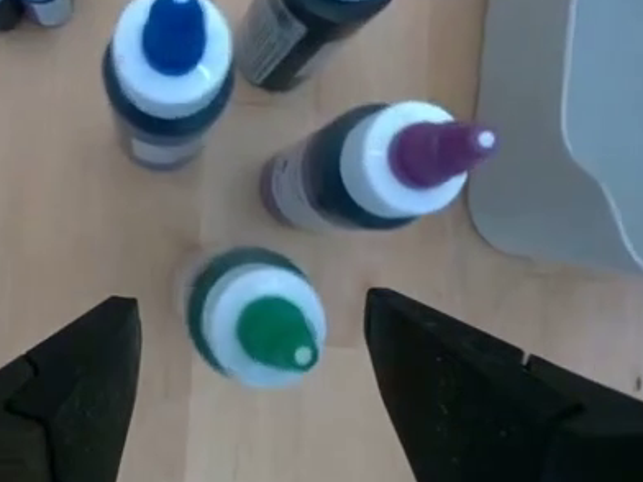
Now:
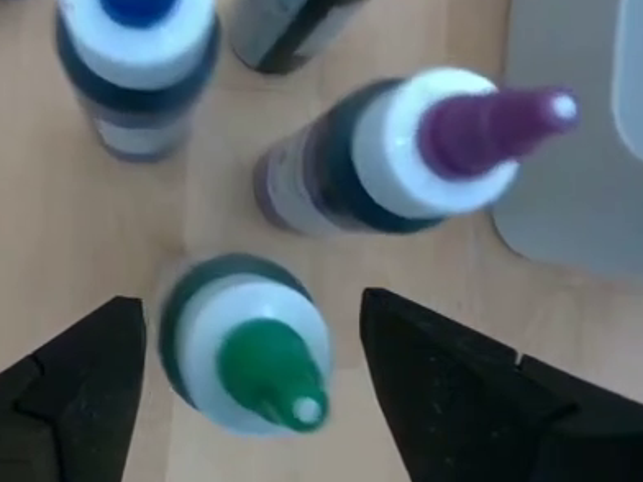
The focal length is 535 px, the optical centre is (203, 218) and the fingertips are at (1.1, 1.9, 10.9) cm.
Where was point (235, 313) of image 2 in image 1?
[250, 293]
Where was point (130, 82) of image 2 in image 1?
[161, 113]
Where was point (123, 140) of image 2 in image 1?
[150, 153]
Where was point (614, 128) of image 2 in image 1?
[561, 137]
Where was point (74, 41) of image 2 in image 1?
[121, 83]
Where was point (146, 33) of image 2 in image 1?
[178, 79]
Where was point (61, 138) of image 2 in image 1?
[94, 150]
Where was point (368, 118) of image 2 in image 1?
[352, 138]
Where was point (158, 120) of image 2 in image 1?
[181, 140]
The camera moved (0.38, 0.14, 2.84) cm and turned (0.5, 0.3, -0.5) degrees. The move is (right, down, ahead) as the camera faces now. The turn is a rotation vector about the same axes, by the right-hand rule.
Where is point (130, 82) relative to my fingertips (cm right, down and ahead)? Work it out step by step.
Match in image 1: (161, 113)
Lens distortion: small
With the camera's turn undone = (161, 113) rotated by (-0.5, -0.3, 0.5) degrees = (159, 117)
Parallax in y = 117 - 82 = 35 px
Pixels from centre = 117 - 218 = -101 px
Depth = (focal length * move down - pixels from centre * move ahead) / parallax = (535 * 0.14 - (-101) * 2.84) / 35 = (74.9 - (-286.84)) / 35 = 361.74 / 35 = 10.3 cm
Right of the camera = (x - centre x) * depth / focal length = (130 - 203) * 10.3 / 535 = -1.4 cm
Down from the camera = (y - centre y) * depth / focal length = (82 - 218) * 10.3 / 535 = -2.6 cm
Offset = (right, down, depth) - fingertips = (-1.4, -2.6, 10.3) - (1.1, 1.9, 10.9) = (-2.5, -4.5, -0.6) cm
Between the fingers? no
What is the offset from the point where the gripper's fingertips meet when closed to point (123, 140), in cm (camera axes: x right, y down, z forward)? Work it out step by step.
Match in image 1: (150, 153)
Lens distortion: small
With the camera's turn undone = (150, 153) rotated by (-0.5, -0.3, 0.5) degrees = (148, 157)
Parallax in x = 148 - 123 = 25 px
Pixels from centre = 148 - 203 = -55 px
Depth = (focal length * move right - pixels from centre * move ahead) / parallax = (535 * 0.38 - (-55) * 2.84) / 25 = (203.3 - (-156.2)) / 25 = 359.5 / 25 = 14.4 cm
Right of the camera = (x - centre x) * depth / focal length = (123 - 203) * 14.4 / 535 = -2.2 cm
Down from the camera = (y - centre y) * depth / focal length = (140 - 218) * 14.4 / 535 = -2.1 cm
Offset = (right, down, depth) - fingertips = (-2.2, -2.1, 14.4) - (1.1, 1.9, 10.9) = (-3.3, -4.0, 3.5) cm
Between the fingers? no
